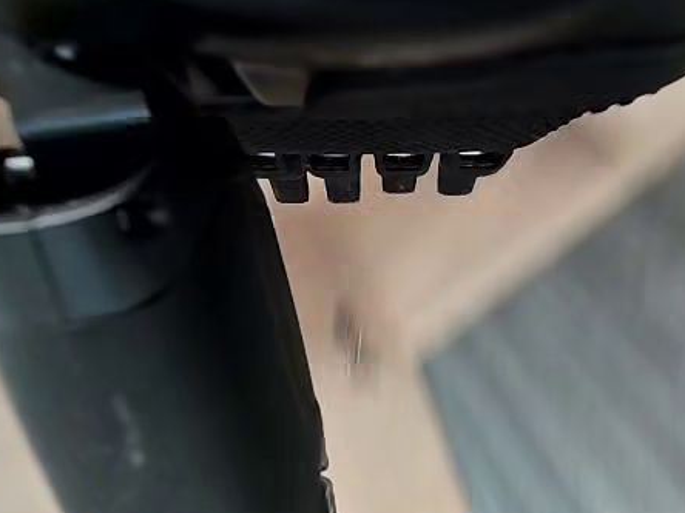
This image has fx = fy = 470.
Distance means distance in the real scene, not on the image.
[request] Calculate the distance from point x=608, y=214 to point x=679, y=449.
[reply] ~28 centimetres.
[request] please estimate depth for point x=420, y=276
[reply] ~67 centimetres.
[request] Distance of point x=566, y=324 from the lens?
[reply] ~58 centimetres.
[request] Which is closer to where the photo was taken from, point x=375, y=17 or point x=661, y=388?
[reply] Point x=375, y=17.
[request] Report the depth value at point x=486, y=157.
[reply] ~12 centimetres.
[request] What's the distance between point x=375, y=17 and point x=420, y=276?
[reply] ~63 centimetres.
